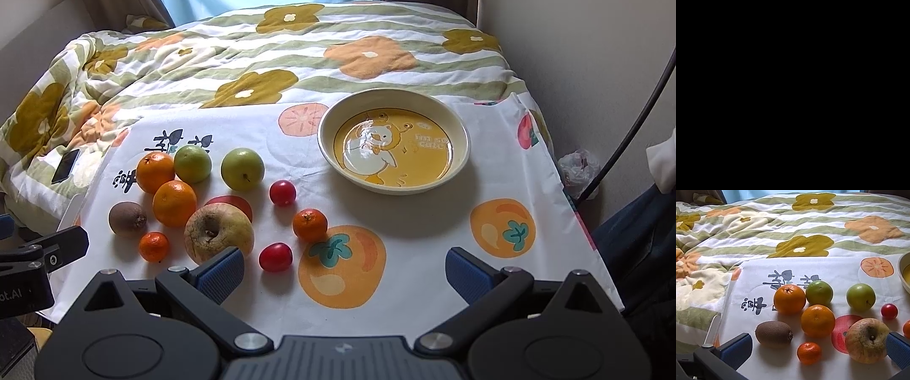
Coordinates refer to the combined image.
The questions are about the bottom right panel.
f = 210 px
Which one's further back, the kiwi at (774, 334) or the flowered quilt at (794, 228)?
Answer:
The flowered quilt.
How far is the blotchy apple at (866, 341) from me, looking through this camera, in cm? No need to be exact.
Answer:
27 cm.
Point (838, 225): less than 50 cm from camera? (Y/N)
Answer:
N.
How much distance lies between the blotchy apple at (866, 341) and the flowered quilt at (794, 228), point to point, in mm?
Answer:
848 mm.
